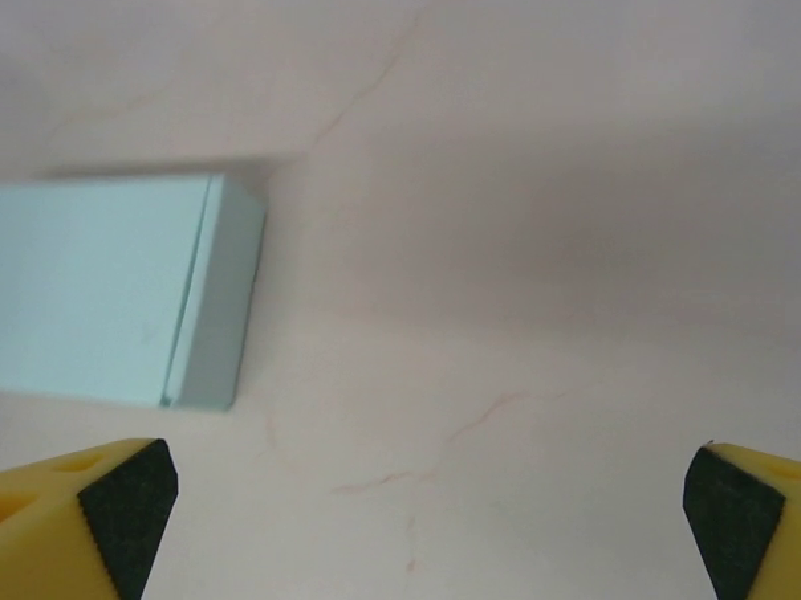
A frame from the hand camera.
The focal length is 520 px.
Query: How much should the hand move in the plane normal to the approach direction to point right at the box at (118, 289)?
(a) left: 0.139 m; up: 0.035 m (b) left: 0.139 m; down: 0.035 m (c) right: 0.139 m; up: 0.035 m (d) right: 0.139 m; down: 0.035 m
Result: b
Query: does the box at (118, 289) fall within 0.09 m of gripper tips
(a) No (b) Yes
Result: a
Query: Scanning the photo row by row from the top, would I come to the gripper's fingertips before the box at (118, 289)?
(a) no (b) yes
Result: a
